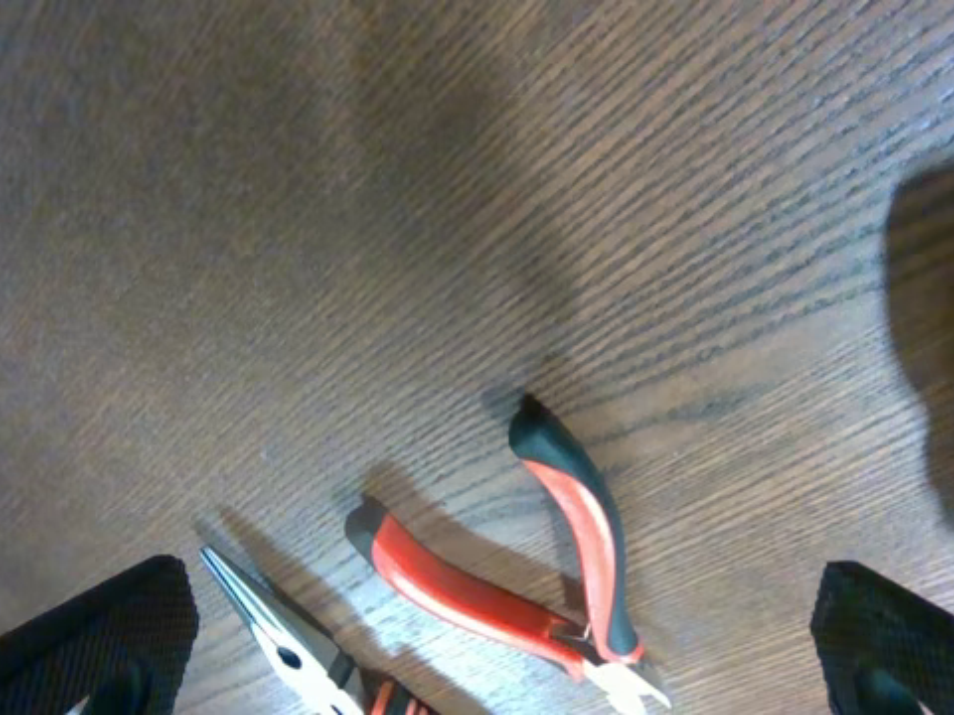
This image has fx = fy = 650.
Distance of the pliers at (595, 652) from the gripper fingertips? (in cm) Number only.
10.5
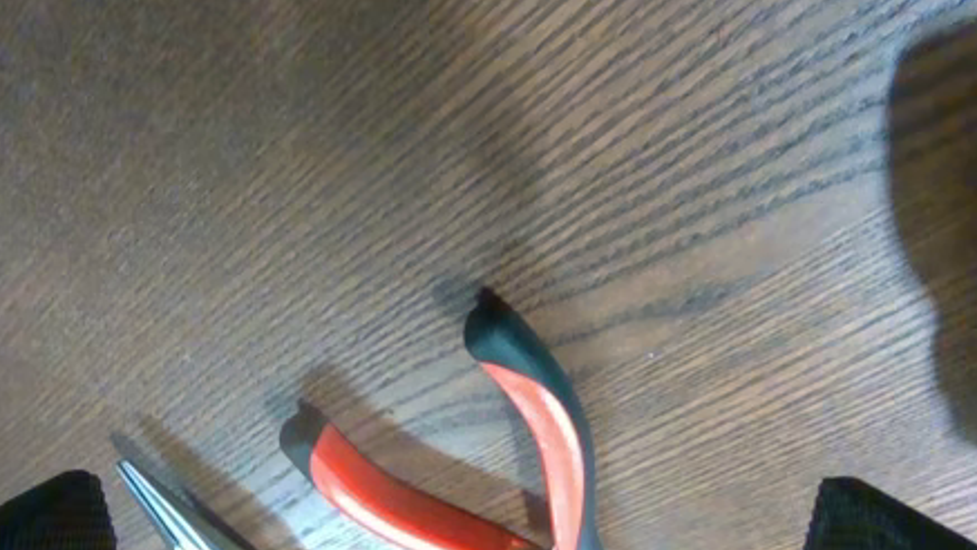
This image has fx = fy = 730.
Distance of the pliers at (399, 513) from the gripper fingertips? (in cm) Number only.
9.7
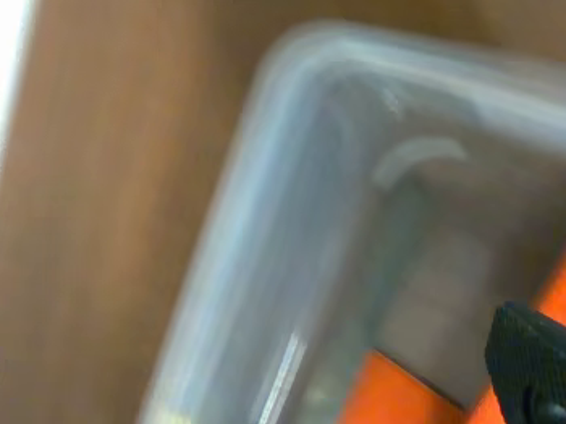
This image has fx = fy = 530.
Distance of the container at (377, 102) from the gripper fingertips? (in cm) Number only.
16.2
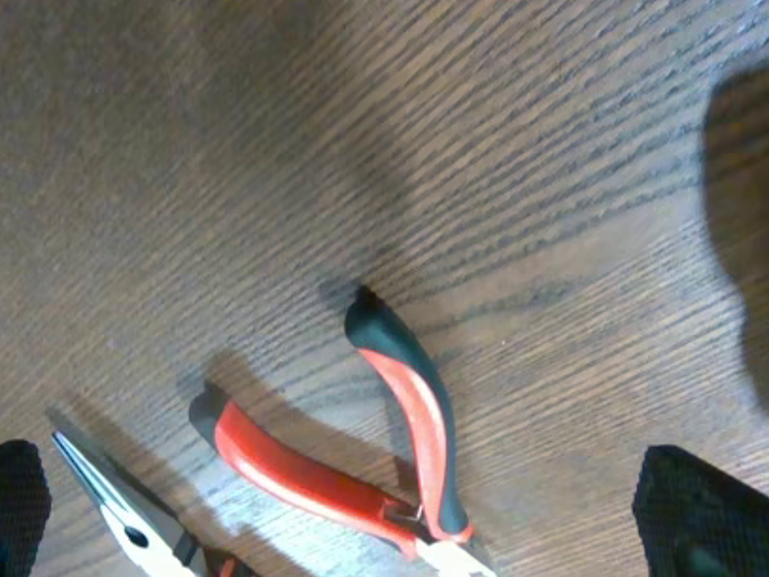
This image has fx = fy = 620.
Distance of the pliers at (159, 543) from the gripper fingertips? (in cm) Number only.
14.3
